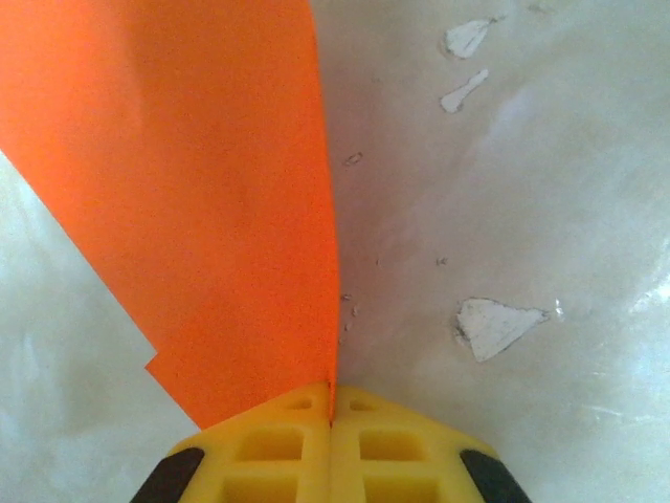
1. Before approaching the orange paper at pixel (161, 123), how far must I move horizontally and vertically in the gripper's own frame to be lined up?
Left by 0.041 meters; up by 0.057 meters.
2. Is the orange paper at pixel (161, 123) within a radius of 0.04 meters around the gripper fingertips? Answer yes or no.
No.
